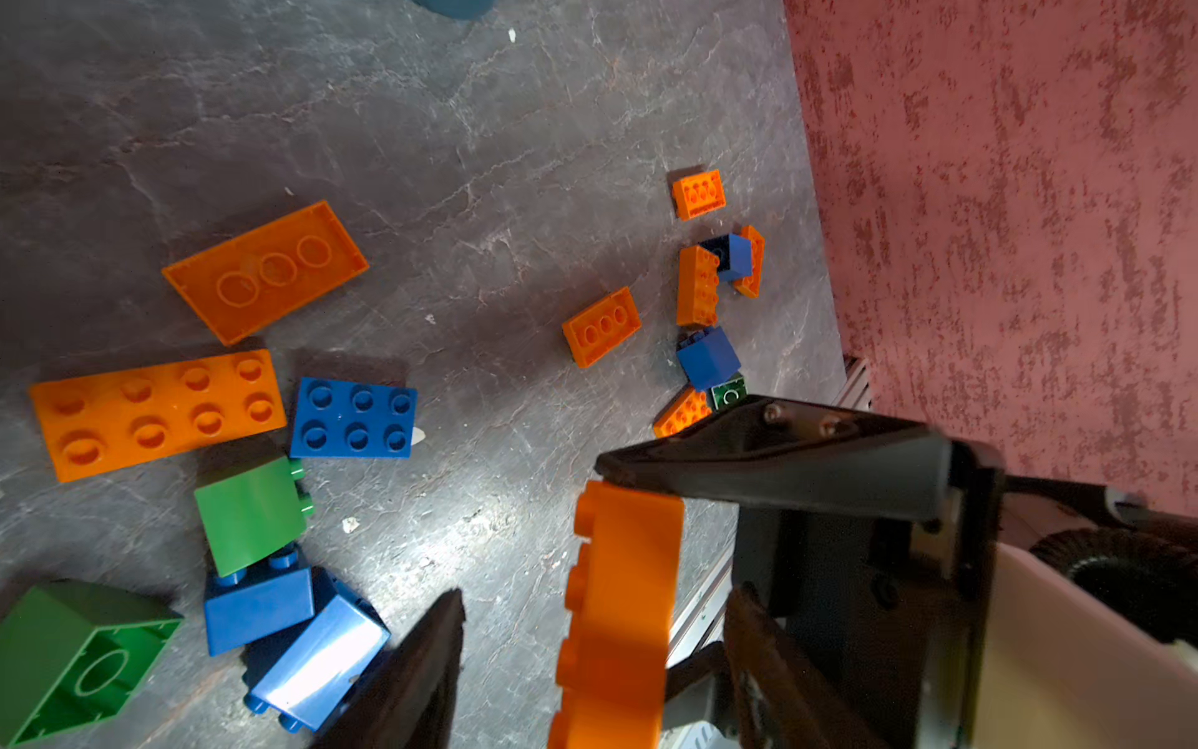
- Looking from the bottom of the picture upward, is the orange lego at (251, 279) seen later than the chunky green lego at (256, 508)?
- Yes
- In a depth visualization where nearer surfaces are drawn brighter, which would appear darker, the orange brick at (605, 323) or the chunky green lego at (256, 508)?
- The orange brick
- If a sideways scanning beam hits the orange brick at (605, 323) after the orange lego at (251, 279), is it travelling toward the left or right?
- Right
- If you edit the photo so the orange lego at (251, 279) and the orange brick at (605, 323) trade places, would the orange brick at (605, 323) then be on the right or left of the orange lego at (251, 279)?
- Left
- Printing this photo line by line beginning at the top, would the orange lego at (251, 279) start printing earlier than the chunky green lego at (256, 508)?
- Yes
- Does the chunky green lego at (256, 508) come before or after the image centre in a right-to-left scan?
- After
